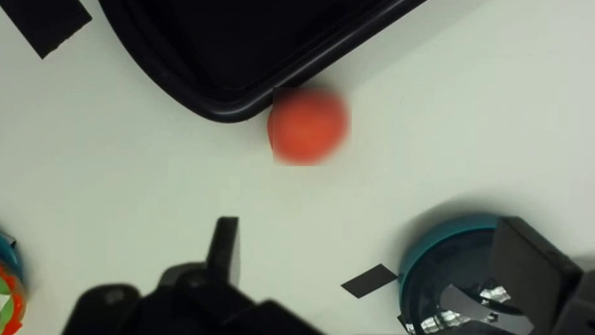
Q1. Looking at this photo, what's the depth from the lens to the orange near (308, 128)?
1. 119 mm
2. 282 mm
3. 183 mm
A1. 2

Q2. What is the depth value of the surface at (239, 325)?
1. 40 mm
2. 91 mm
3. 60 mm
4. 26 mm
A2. 2

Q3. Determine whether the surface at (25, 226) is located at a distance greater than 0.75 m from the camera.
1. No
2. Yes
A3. 1

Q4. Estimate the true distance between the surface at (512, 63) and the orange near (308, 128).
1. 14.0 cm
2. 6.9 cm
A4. 1

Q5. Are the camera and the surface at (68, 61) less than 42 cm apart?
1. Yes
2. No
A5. 1

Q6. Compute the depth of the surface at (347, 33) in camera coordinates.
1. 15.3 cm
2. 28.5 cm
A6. 2

